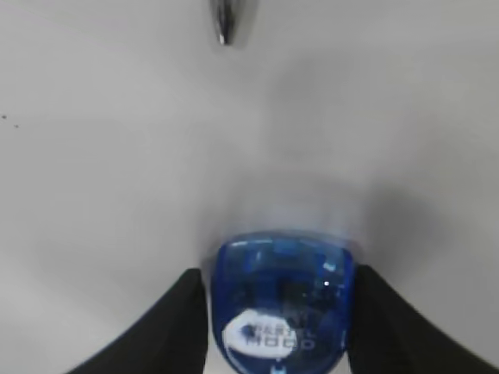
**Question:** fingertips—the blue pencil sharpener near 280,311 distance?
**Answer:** 17 mm

